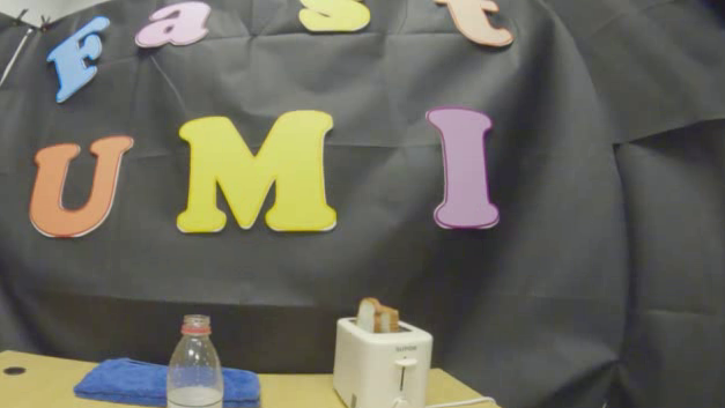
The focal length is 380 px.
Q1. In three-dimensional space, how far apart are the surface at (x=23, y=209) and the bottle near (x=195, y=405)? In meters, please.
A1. 0.921 m.

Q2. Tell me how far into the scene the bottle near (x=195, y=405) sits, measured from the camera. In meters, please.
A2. 0.288 m.

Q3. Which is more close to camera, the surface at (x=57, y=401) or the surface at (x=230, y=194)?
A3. The surface at (x=57, y=401).

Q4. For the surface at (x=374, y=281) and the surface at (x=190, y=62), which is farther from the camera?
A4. The surface at (x=190, y=62).

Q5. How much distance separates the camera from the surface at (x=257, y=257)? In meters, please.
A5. 0.737 m.

